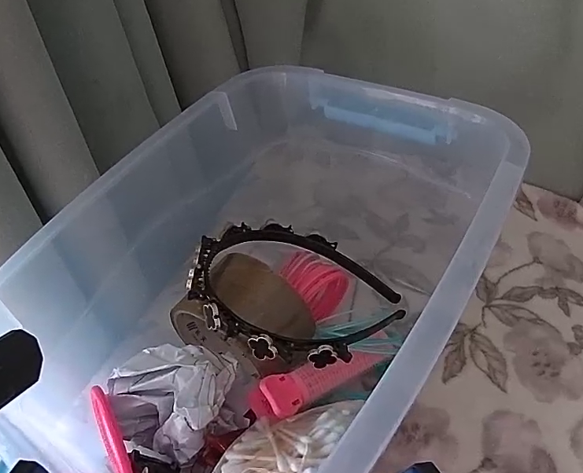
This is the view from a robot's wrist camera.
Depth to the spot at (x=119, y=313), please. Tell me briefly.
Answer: 12 inches.
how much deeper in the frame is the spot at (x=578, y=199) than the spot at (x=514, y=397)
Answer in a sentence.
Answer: Depth difference is 5 inches.
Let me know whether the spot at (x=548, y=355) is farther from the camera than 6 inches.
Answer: yes
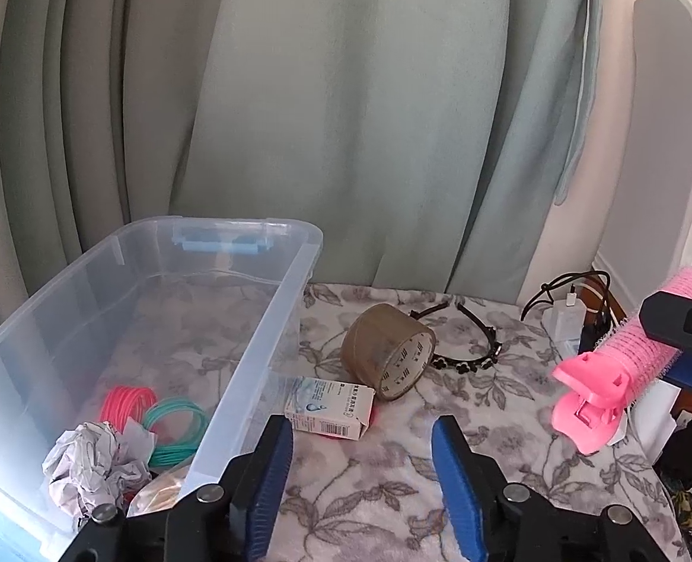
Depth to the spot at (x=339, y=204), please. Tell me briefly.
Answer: 18 inches.
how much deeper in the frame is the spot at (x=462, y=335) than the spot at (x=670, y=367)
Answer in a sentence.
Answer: Depth difference is 14 inches.
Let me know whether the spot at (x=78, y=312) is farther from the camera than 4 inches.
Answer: yes
